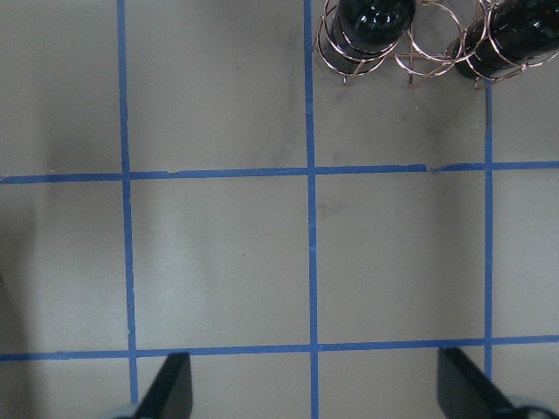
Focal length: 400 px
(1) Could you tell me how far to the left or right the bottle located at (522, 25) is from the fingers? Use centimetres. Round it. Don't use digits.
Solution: Right by twenty-one centimetres.
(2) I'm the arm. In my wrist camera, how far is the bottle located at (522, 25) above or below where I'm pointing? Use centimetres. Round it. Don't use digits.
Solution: Up by twenty-one centimetres.
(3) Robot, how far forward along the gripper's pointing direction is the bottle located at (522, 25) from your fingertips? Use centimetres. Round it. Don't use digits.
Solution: Twenty-four centimetres.
